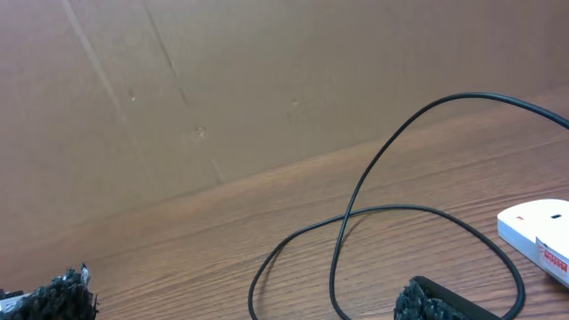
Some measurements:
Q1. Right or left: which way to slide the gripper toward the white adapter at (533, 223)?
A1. Right.

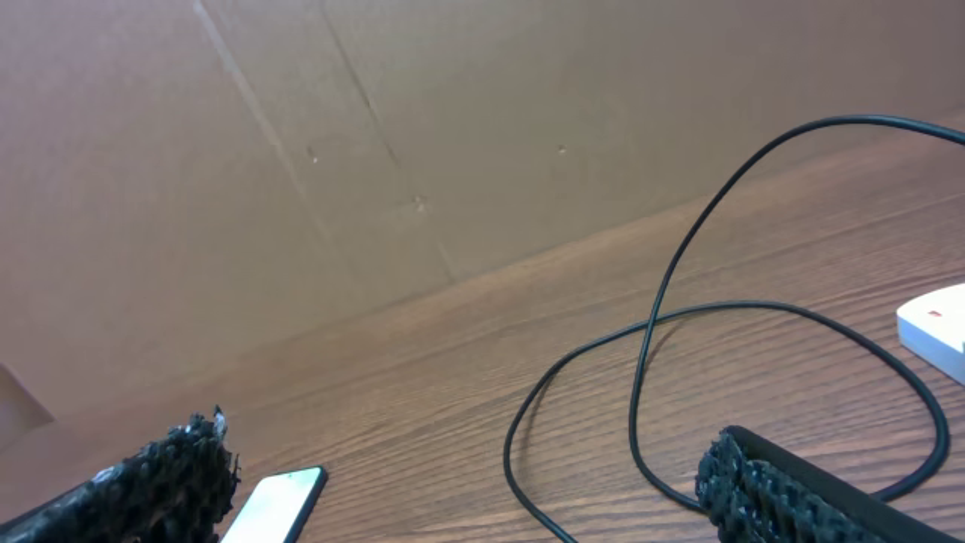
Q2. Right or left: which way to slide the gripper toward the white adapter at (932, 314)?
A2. Right.

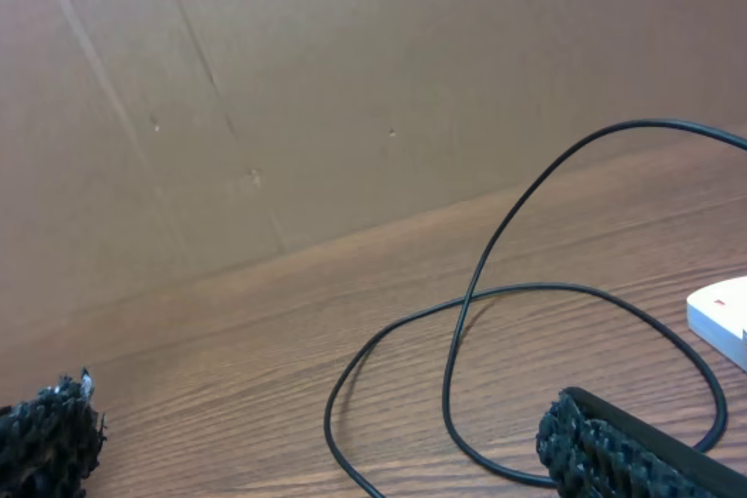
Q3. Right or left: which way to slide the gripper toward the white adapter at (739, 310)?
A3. Right.

